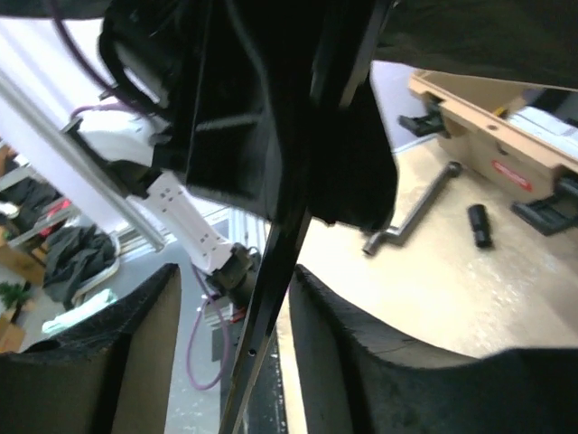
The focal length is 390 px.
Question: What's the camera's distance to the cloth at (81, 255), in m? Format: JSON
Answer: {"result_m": 1.004}

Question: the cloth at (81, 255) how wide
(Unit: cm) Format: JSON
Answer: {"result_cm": 19.5}

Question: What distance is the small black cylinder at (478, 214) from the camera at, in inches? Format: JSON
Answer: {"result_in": 24.1}

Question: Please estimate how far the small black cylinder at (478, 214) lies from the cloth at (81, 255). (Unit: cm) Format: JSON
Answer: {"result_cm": 87.9}

